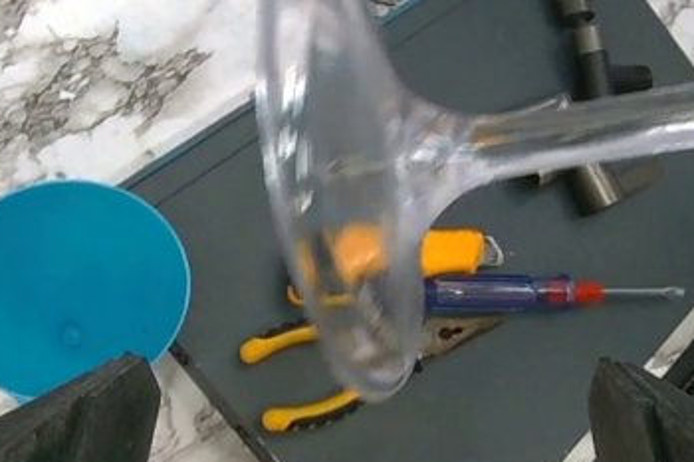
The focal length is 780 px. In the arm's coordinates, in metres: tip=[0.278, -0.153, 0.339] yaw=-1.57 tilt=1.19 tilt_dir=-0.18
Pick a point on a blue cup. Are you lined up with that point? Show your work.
Blue cup: at (66, 278)
Going straight down, the gripper lands at: (165, 458)
Offset right in the image ~ -0.059 m
Offset up in the image ~ 0.070 m
Image right, in the arm's axes = (cos(yaw), sin(yaw)) = (cos(-1.57), sin(-1.57)) = (0.001, -1.000)
Image up, in the arm's axes = (-sin(yaw), cos(yaw)) = (1.000, 0.001)
Move = offset right * image right + offset up * image up = -0.059 * (0.001, -1.000) + 0.070 * (1.000, 0.001) = (0.070, 0.059) m
New position = tip + move = (0.278, -0.153) + (0.070, 0.059) = (0.348, -0.094) m
Length of the move = sqrt(0.070**2 + 0.059**2) = 0.092 m
Lined up (within 0.02 m)? 0.092 >= 0.02, so no
